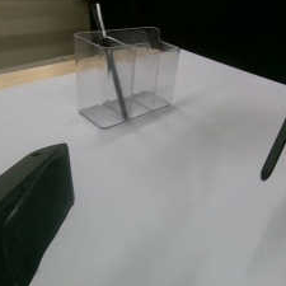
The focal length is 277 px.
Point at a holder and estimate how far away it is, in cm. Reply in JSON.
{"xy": [139, 72], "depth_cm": 33.2}
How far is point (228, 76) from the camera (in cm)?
55.5
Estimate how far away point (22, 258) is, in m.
0.064
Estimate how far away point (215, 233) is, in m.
0.230
